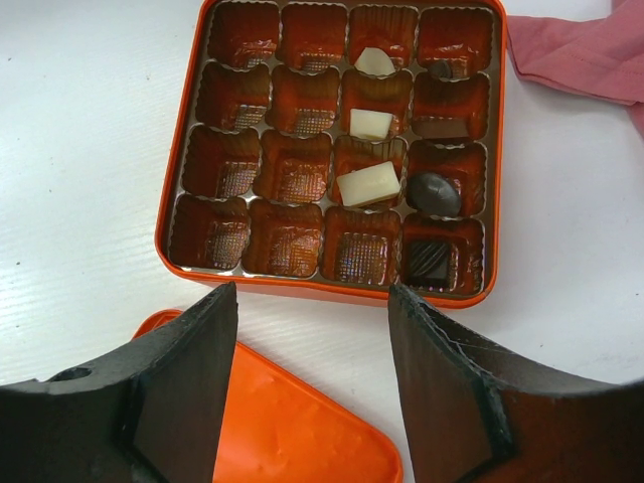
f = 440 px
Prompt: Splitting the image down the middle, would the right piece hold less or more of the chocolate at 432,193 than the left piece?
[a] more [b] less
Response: a

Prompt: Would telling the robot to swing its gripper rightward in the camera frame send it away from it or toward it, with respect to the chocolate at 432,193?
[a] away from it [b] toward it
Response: b

